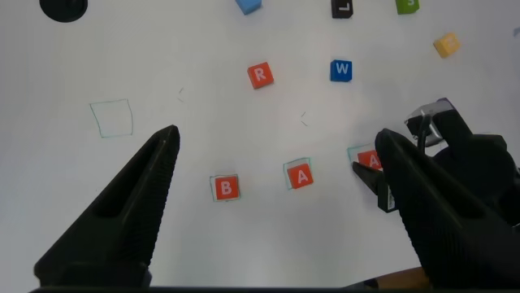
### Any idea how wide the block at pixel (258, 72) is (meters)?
The block at pixel (258, 72) is roughly 0.032 m across.

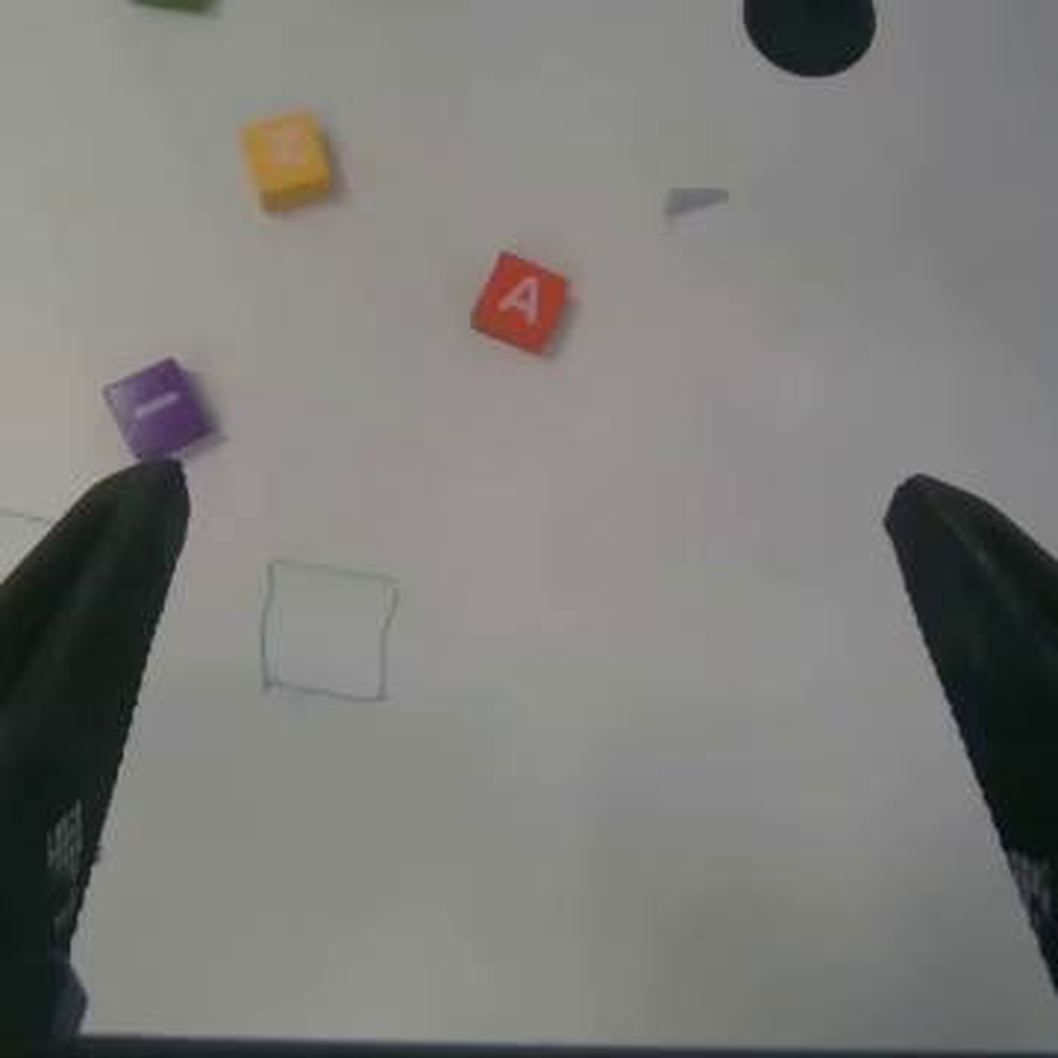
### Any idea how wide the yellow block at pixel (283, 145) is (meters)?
The yellow block at pixel (283, 145) is roughly 0.030 m across.

